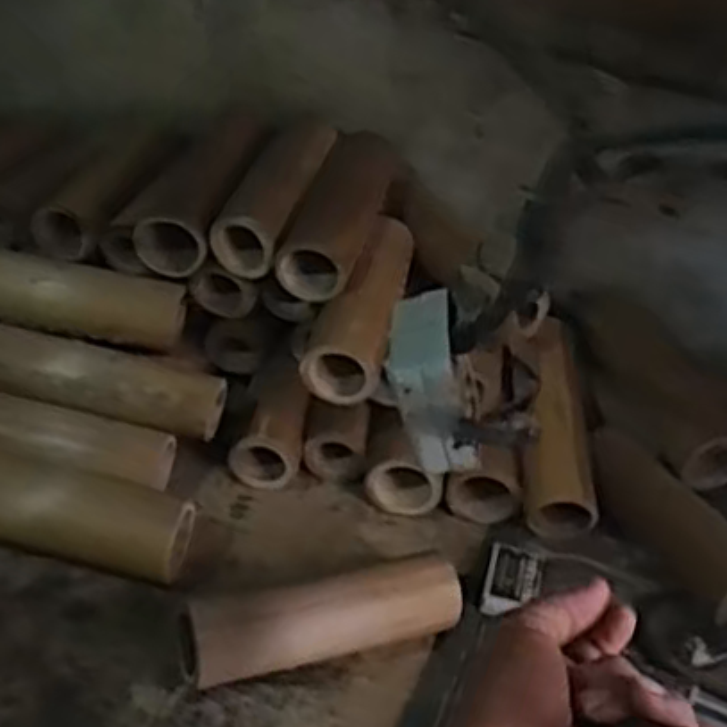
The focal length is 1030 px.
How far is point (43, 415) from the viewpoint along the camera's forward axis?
70.7 cm

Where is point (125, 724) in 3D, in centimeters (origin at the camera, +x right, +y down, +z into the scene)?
(-14.2, 21.4, 62.0)

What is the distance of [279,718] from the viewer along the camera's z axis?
2.098ft

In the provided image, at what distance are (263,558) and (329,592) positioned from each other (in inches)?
3.67

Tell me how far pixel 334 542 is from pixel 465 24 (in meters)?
0.435

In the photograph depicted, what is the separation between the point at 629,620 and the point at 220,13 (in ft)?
2.055

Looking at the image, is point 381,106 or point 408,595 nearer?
point 408,595

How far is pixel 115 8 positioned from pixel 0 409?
0.414m

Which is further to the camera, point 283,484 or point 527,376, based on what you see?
point 283,484

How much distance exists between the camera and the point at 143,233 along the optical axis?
78.8 centimetres

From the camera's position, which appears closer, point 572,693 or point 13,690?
point 572,693

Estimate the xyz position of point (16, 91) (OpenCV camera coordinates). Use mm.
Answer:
(-323, -253, 932)

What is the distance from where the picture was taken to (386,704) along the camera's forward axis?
2.165 feet

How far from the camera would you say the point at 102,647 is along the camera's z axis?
0.659 metres

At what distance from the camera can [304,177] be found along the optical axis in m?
0.811

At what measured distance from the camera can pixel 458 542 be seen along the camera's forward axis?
803 millimetres

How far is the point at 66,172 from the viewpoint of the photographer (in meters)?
0.861

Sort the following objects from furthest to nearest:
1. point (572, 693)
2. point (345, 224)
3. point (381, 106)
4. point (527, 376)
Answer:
point (381, 106), point (345, 224), point (572, 693), point (527, 376)

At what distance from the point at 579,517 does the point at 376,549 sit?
0.156 metres

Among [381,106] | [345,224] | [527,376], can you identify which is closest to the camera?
[527,376]

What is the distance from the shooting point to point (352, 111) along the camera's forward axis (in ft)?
2.880

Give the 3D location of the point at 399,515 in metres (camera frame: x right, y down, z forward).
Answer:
(0.027, 0.115, 0.794)

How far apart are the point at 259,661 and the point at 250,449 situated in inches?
7.12
